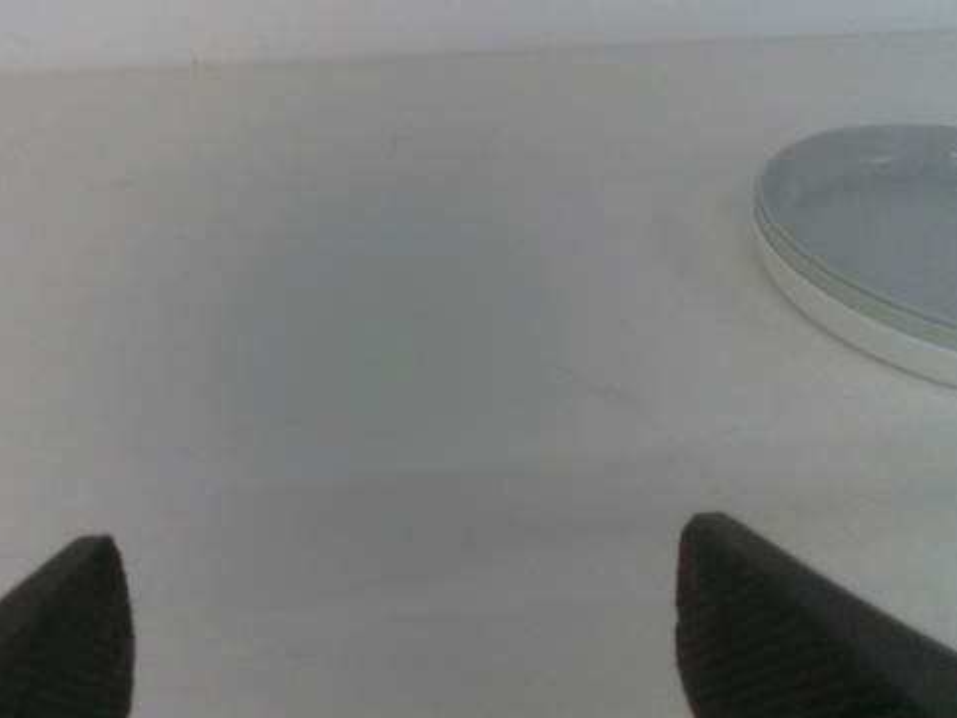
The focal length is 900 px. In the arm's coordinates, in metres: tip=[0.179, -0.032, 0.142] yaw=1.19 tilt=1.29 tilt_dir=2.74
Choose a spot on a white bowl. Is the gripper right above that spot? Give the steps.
White bowl: pixel (920, 359)
Spot straight below the gripper: below the picture
Offset right in the picture ≈ 0.207 m
Offset up in the picture ≈ 0.197 m
Picture right, in the arm's axes = (cos(yaw), sin(yaw)) = (cos(1.19), sin(1.19)) = (0.372, 0.928)
Picture up, in the arm's axes = (-sin(yaw), cos(yaw)) = (-0.928, 0.372)
Move = offset right × picture right + offset up × picture up = 0.207 × (0.372, 0.928) + 0.197 × (-0.928, 0.372) = (-0.106, 0.265) m
Goal = tip + move = (0.179, -0.032) + (-0.106, 0.265) = (0.073, 0.233) m
Distance to move = √((-0.106)² + 0.265²) = 0.285 m
Lined up (within 0.02 m)? 0.285 ≥ 0.02, so no
